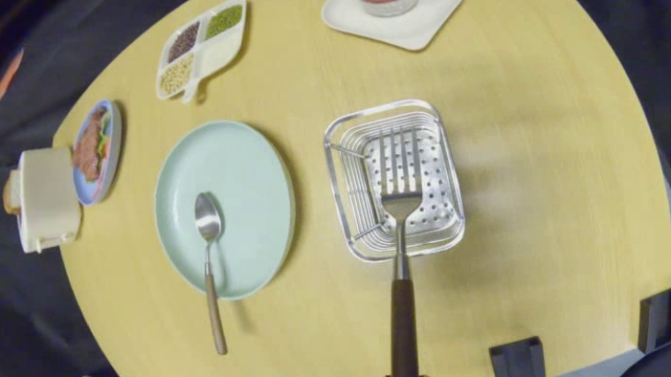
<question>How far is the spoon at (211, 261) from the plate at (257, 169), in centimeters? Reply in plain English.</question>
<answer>The vector from the spoon at (211, 261) to the plate at (257, 169) has a length of 13.7 centimetres.</answer>
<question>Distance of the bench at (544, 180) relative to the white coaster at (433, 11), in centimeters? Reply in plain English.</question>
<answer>Going straight from the white coaster at (433, 11) to the bench at (544, 180) covers 23.0 centimetres.</answer>
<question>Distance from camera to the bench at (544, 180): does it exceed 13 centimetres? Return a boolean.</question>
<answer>True</answer>
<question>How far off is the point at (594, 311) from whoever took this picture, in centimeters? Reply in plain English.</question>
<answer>From the viewpoint of this photo, the point at (594, 311) is 19.5 centimetres away.</answer>
